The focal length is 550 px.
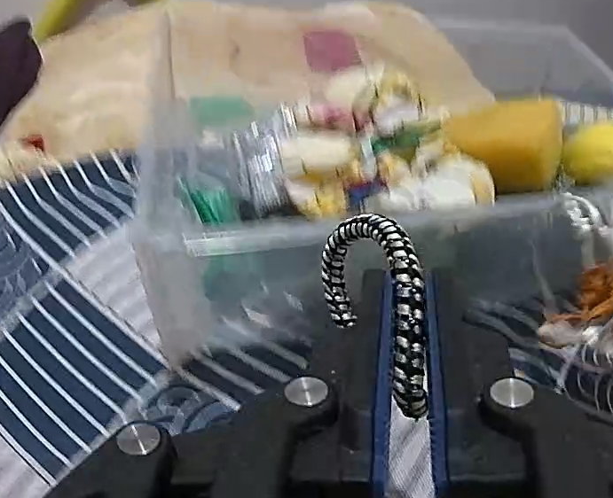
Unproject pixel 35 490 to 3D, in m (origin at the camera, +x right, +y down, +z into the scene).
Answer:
(-0.101, 0.091, 0.168)

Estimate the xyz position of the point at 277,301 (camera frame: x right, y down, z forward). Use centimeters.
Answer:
(-1.1, 1.9, 19.7)

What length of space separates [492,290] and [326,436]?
166 millimetres

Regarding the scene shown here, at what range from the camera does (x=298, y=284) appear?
0.630 ft

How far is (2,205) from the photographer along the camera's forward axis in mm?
251

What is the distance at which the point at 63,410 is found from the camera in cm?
19.2

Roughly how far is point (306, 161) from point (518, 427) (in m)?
0.135

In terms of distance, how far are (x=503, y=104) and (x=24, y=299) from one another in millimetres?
233

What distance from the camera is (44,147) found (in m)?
0.537

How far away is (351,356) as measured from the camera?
0.093 m

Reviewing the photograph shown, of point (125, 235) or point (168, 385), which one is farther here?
point (125, 235)

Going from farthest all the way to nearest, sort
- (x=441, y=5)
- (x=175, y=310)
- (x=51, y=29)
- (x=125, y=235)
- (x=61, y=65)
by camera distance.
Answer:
1. (x=441, y=5)
2. (x=51, y=29)
3. (x=61, y=65)
4. (x=125, y=235)
5. (x=175, y=310)

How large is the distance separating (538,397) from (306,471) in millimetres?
36

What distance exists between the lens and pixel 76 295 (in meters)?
0.229

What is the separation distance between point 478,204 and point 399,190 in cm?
2.9

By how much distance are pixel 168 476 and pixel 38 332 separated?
17.0 cm

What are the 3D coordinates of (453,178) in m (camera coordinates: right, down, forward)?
(0.053, -0.025, 0.193)

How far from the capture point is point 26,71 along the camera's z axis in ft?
2.151

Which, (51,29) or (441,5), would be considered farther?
(441,5)

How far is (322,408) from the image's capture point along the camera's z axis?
80 millimetres

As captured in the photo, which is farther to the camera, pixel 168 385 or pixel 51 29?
pixel 51 29

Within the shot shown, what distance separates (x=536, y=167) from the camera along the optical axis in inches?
8.10

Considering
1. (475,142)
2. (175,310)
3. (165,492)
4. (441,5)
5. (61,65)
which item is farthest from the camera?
(441,5)
